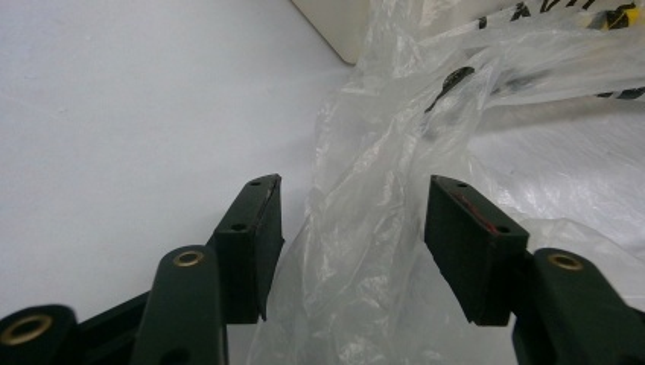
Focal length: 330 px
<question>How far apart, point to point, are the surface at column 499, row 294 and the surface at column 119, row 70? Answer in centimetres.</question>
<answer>18.7 cm.</answer>
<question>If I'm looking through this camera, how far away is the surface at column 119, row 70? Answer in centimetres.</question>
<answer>16.4 cm.</answer>
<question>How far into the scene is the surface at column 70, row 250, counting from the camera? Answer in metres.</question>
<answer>0.110 m.</answer>
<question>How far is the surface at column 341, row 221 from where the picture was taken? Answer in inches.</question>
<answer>4.0 in.</answer>
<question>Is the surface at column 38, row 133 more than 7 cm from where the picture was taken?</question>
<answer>Yes.</answer>
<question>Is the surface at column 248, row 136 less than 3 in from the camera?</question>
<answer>No.</answer>
